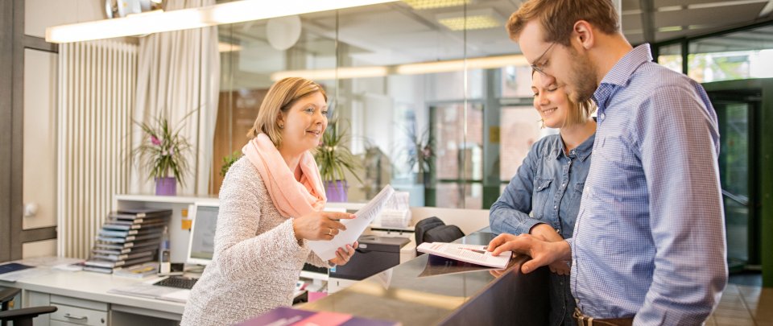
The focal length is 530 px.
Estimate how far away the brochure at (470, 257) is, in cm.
145.4
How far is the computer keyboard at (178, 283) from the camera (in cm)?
319.3
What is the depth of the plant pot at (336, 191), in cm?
344.1
